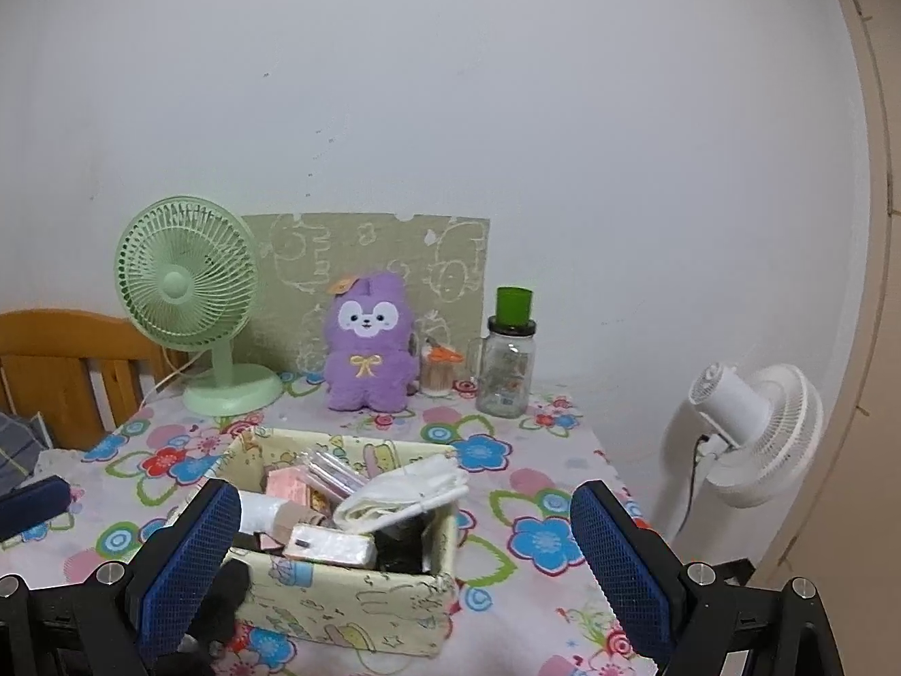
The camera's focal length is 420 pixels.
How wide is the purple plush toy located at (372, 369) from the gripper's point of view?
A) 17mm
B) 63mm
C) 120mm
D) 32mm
C
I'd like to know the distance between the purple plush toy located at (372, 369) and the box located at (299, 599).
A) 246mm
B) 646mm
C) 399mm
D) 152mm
C
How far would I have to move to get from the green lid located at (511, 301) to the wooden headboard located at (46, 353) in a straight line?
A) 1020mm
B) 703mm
A
